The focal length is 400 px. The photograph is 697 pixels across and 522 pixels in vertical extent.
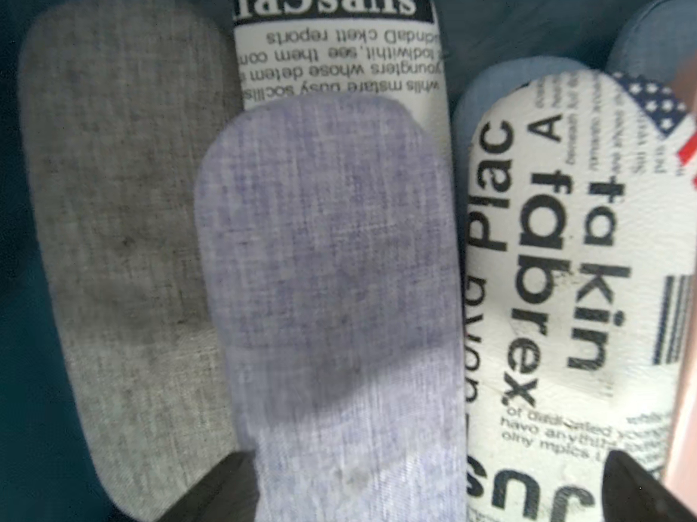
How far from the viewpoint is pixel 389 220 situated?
0.291ft

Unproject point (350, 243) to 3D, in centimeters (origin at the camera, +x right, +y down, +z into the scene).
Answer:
(0.1, -0.4, 8.9)

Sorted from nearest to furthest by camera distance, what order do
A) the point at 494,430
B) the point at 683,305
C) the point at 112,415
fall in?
the point at 683,305 < the point at 494,430 < the point at 112,415

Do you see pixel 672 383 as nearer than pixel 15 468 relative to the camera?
Yes

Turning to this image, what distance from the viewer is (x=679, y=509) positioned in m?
0.066

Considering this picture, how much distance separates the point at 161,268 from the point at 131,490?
69 millimetres

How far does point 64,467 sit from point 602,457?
6.44 inches

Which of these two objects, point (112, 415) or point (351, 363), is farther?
point (112, 415)

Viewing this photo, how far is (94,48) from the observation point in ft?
0.364

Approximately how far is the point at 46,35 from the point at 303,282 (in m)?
0.090

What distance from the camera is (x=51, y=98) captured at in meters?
0.114

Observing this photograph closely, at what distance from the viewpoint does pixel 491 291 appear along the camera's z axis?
3.97 inches

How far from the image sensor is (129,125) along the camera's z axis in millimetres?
113

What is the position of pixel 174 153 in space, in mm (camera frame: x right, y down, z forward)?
(-44, -27, 114)

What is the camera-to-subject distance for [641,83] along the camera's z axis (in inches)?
3.26

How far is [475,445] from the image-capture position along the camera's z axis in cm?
11.5

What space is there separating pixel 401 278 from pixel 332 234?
1.8cm

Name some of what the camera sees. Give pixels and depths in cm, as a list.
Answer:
- light blue case (690, 30): 10.6 cm
- flag newspaper case (572, 278): 9.0 cm
- lavender case (331, 310): 9.1 cm
